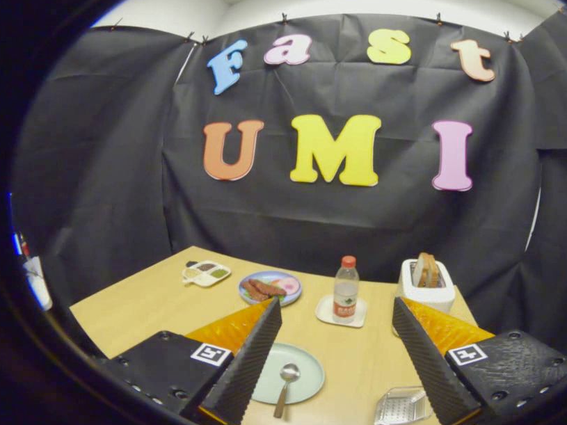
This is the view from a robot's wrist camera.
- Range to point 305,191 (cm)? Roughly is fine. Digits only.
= 86
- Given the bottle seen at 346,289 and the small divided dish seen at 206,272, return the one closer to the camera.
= bottle
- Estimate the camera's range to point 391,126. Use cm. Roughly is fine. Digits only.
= 70
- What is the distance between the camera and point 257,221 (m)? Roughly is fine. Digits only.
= 0.96
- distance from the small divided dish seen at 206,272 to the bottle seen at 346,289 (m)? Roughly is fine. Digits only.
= 0.53
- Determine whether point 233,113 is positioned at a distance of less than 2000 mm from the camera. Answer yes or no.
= yes
